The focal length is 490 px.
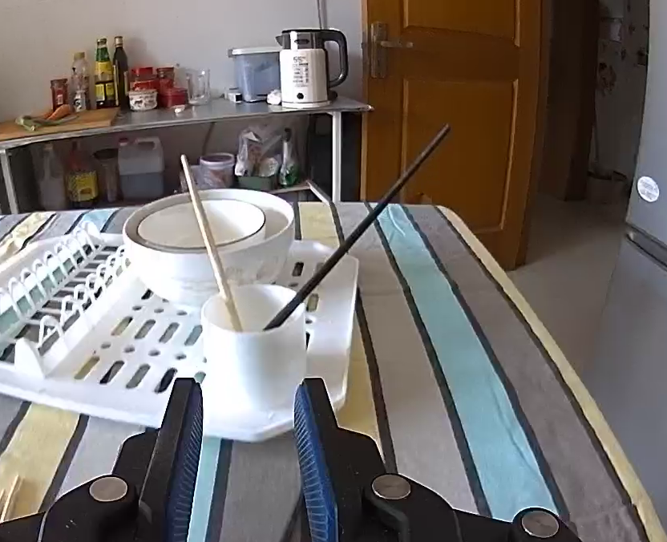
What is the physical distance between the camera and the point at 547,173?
3.070m

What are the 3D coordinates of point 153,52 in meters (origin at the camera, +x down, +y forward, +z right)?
(-0.794, 1.568, -0.620)

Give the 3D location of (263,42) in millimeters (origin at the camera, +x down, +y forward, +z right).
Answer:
(-851, 1686, -235)

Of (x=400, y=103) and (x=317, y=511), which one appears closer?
(x=317, y=511)

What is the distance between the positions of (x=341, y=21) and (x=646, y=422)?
1677mm

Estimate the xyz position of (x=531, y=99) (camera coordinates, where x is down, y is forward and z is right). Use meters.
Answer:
(-0.666, 1.772, 0.811)

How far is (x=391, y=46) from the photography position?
4.869ft

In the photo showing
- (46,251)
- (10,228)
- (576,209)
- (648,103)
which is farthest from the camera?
(576,209)

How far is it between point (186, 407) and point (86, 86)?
177.2 cm

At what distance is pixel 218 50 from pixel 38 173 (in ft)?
2.572

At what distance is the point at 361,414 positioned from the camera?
0.334 meters

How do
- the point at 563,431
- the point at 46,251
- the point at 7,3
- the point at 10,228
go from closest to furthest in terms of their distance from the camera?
the point at 563,431 < the point at 46,251 < the point at 10,228 < the point at 7,3

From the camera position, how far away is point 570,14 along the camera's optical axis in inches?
102.05

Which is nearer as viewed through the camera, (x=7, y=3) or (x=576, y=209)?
(x=7, y=3)

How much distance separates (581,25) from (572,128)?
69.8 cm

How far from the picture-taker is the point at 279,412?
0.311 metres

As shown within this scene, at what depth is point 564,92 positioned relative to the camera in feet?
9.186

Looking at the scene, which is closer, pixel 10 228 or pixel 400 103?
pixel 10 228

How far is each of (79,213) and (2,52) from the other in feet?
4.209

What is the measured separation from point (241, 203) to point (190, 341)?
0.154 metres

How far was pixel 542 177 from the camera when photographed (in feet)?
10.103

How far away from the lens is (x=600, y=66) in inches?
116.07

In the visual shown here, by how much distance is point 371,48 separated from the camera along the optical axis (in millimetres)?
1479
